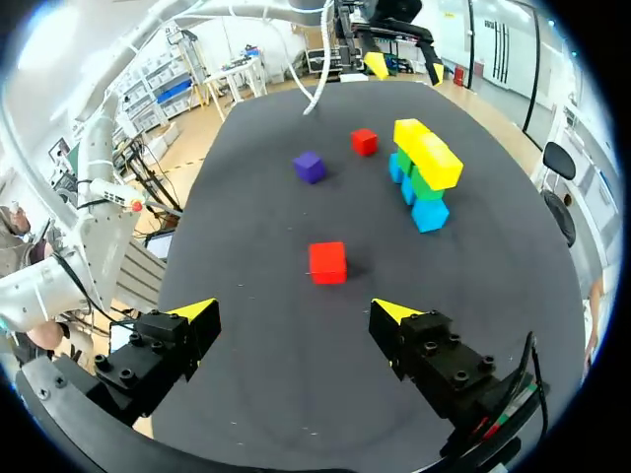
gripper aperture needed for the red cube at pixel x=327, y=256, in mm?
31 mm.

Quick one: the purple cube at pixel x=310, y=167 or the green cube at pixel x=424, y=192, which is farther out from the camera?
The purple cube.

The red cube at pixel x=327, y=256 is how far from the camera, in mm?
185 mm.

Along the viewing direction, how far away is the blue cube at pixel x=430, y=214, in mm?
191 mm.

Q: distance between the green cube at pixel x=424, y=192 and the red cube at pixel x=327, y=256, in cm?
12.4 cm.

